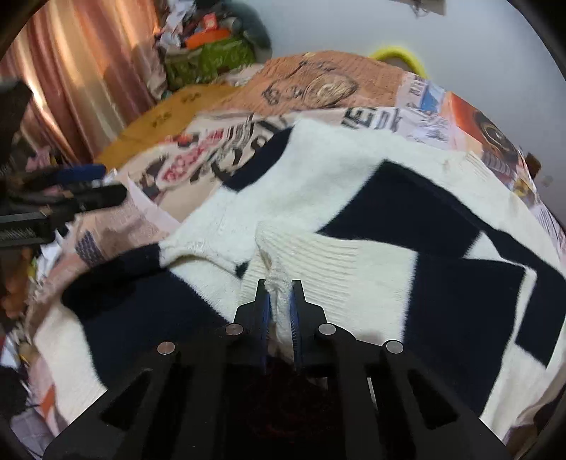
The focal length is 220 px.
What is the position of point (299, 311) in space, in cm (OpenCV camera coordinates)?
(1.0, 3.3, 9.1)

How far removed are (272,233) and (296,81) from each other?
19.52 inches

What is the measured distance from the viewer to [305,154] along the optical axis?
18.3 cm

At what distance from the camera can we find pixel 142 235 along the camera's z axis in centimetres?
22.2

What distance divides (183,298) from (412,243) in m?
0.166

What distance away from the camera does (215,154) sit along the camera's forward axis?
312 millimetres

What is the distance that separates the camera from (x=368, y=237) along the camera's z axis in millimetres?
145

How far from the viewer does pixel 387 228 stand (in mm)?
146

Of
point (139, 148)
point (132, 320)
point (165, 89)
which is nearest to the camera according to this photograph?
point (132, 320)

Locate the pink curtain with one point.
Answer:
[81,78]

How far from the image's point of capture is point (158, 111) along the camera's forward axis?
1.975 ft

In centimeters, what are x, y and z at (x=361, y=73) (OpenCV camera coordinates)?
(21.4, -40.6, 40.7)

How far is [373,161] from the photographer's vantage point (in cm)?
17.2

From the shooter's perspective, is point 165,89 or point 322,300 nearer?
point 322,300

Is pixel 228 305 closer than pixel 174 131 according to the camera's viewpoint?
Yes

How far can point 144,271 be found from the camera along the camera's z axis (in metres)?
0.150

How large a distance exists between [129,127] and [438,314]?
36.01 inches

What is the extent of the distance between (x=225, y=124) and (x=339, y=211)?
1.152 feet
